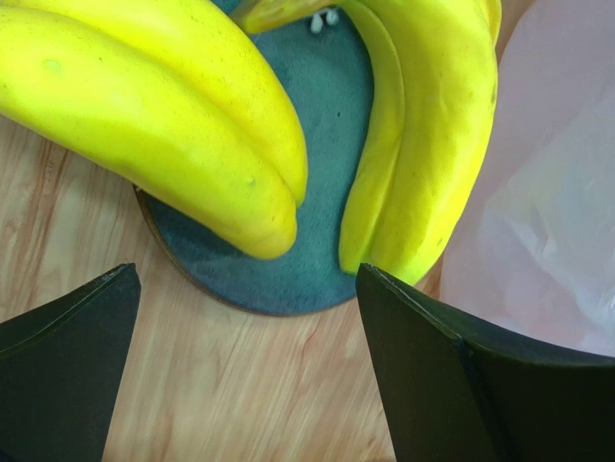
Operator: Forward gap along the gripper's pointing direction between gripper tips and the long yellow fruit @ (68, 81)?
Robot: 0.015 m
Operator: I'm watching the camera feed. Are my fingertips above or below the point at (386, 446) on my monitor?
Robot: Above
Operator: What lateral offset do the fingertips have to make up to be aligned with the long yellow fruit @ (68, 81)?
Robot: Left 0.046 m
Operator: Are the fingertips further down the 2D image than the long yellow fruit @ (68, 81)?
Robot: Yes
